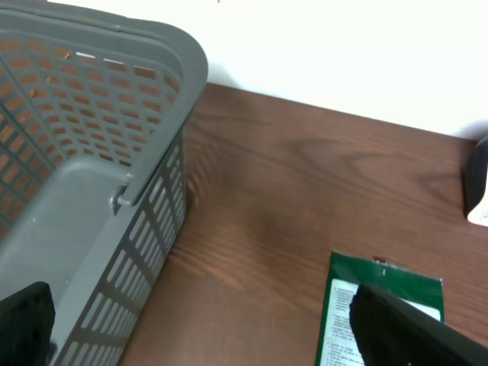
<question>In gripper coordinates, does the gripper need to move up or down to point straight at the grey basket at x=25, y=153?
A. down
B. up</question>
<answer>A</answer>
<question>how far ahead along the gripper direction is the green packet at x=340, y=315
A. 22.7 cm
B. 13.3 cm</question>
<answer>A</answer>
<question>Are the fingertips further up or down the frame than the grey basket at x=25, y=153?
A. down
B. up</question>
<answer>A</answer>
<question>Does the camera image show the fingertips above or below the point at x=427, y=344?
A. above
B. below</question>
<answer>A</answer>
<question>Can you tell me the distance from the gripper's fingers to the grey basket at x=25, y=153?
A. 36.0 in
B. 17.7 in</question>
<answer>B</answer>
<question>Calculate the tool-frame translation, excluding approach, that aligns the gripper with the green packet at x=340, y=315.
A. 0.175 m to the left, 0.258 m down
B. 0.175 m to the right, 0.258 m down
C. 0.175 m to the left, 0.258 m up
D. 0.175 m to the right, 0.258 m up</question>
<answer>B</answer>
